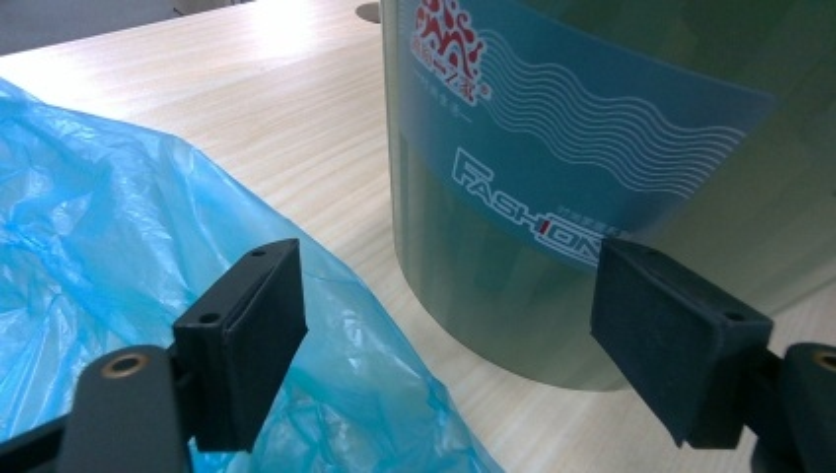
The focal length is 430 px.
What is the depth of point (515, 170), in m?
0.104
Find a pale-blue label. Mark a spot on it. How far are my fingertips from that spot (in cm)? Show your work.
Where the fingertips would meet: pixel (454, 265), depth: about 11.4 cm
Pale-blue label: pixel (572, 133), depth: about 8.8 cm
Ahead = object depth - fingertip depth = 8.8 - 11.4 = -2.6 cm
Right of the fingertips: about 2.2 cm
Down from the fingertips: about -2.9 cm
Distance = sqrt(ahead^2 + right^2 + down^2) = sqrt((-2.6)^2 + 2.2^2 + (-2.9)^2) = 4.5 cm
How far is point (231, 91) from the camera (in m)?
0.286
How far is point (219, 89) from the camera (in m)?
0.286
